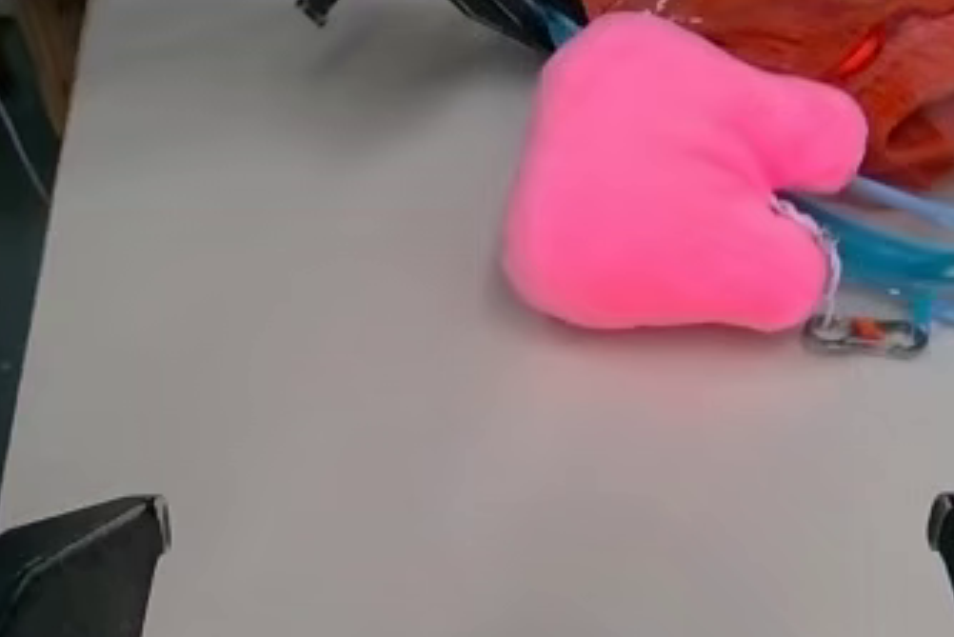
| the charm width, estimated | 8 cm |
